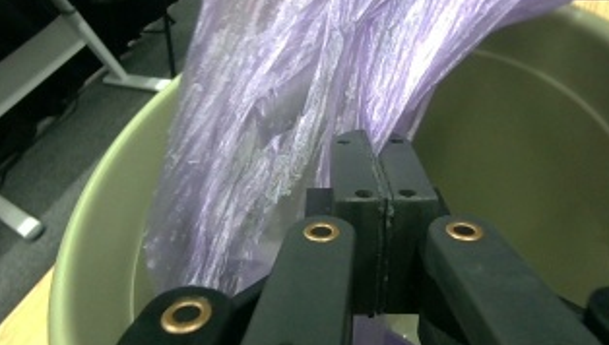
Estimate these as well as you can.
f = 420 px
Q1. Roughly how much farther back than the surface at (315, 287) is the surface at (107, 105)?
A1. about 190.3 centimetres

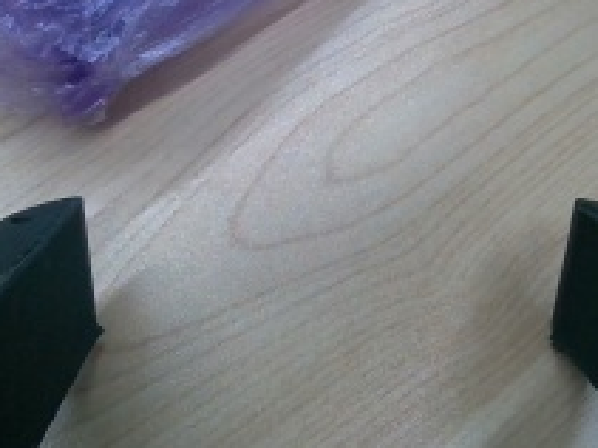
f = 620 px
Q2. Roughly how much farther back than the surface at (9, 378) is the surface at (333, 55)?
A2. about 6.4 centimetres

